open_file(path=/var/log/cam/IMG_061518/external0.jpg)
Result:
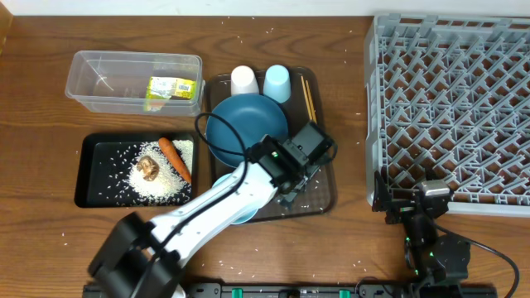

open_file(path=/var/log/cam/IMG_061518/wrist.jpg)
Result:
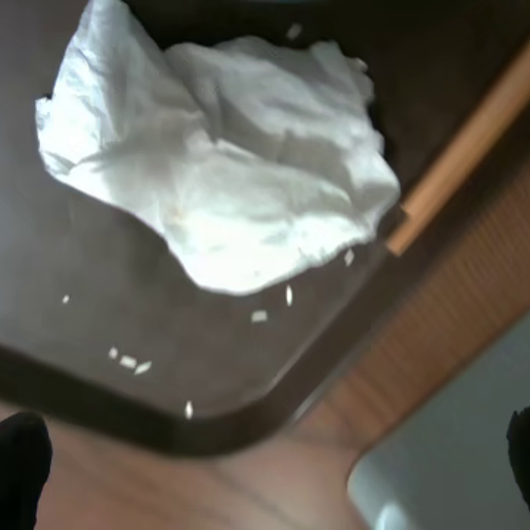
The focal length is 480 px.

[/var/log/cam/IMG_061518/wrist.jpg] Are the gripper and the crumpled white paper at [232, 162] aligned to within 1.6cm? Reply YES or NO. NO
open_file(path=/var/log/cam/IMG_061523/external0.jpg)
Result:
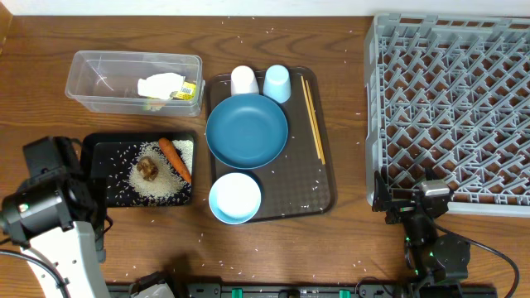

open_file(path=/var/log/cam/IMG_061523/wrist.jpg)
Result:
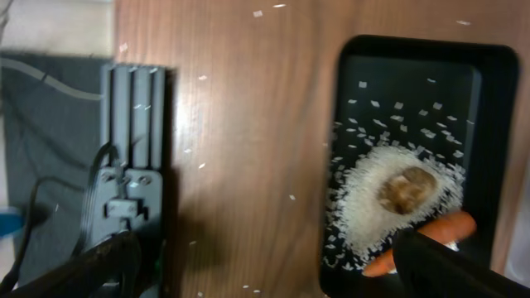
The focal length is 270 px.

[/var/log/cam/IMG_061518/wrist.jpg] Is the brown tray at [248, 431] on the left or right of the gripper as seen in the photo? left
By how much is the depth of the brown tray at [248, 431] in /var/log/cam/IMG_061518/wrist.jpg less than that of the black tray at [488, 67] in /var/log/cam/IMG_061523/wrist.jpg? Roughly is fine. 7cm
